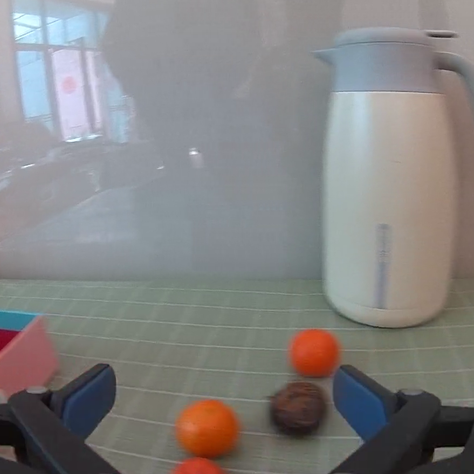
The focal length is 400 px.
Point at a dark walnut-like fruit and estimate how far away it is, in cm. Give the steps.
Pixel: (299, 406)
Edges: (270, 408), (327, 408)
Span in the image = 327 − 270 = 57 px
Real span ≈ 3.7 cm
Distance = focal length × real span ÷ span in the image = 400 × 3.7 ÷ 57 = 26.0 cm
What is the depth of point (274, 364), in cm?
32.3
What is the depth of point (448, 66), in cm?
26.3
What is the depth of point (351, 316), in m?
0.358
